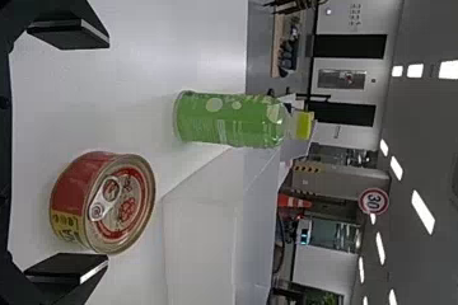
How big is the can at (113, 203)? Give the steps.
Real span ~ 8.2 cm
Opposite edges: (52, 191), (152, 211)
Apparent span = sqrt((152 - 52)**2 + (211 - 191)**2) = 102 px
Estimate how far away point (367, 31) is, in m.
9.85
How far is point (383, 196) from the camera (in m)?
4.57
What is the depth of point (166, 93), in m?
0.32
